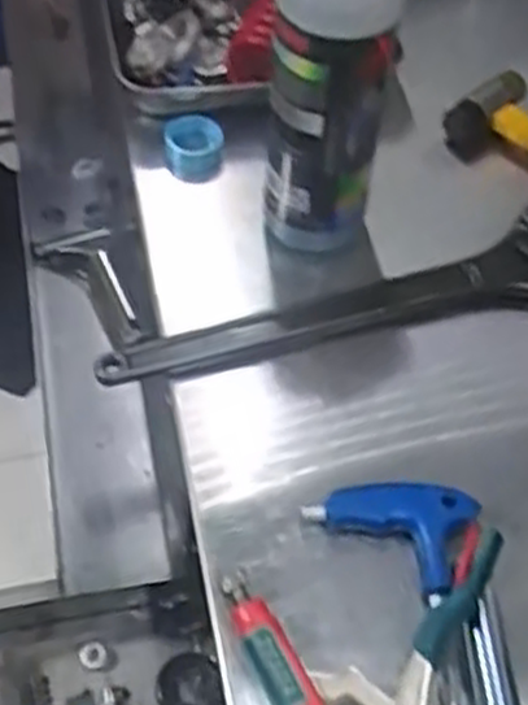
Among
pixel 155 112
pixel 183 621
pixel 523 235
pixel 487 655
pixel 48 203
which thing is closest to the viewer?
pixel 487 655

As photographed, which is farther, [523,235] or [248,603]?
[523,235]

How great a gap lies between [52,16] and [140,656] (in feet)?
2.357

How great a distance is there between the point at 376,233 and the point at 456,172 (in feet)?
0.302

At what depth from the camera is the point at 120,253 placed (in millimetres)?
906

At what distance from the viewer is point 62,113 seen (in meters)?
1.026

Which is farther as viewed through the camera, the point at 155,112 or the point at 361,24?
the point at 155,112

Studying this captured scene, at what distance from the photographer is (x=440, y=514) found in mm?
619

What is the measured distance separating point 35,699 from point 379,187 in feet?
1.741

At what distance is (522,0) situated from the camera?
1360mm

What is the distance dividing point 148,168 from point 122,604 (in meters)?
0.379

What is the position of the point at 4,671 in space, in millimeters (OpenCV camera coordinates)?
(-207, 255, 763)

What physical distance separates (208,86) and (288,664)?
1.707ft

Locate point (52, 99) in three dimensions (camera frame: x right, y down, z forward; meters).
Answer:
(-0.218, -0.261, 1.006)

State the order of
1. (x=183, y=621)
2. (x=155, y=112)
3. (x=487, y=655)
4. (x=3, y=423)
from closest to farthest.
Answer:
1. (x=487, y=655)
2. (x=183, y=621)
3. (x=155, y=112)
4. (x=3, y=423)

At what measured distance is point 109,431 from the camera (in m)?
0.793

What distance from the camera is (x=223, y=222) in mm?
827

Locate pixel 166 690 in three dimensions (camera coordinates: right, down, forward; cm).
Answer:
(-7.7, 26.7, 75.5)

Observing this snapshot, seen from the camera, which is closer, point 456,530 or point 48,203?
point 456,530

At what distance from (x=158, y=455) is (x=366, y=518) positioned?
216mm

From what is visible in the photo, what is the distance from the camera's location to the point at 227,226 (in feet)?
2.702

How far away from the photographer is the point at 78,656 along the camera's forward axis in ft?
2.518

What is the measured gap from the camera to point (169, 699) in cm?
75.2
